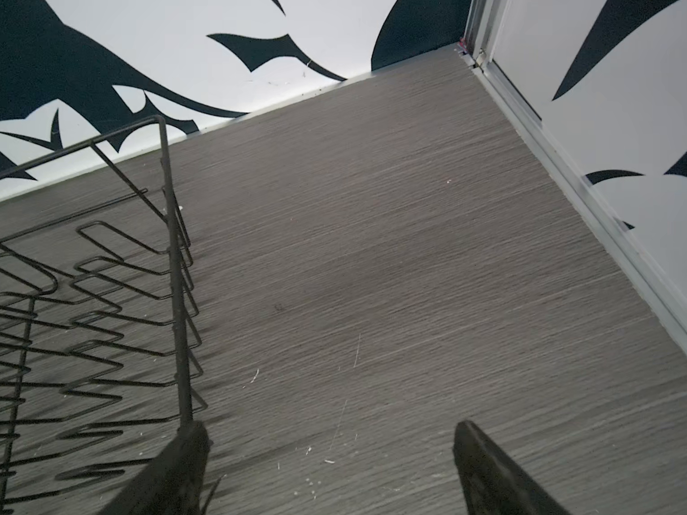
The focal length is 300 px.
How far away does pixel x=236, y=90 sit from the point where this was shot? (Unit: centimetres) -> 41.2 centimetres from the camera.
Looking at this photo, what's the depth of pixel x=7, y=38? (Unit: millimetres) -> 301 millimetres or so.
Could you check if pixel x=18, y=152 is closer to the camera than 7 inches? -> No.
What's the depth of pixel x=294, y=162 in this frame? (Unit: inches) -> Its depth is about 14.4 inches.
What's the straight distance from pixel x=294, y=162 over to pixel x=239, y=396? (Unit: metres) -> Looks like 0.248 metres.
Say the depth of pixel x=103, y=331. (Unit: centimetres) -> 27.3 centimetres, roughly.
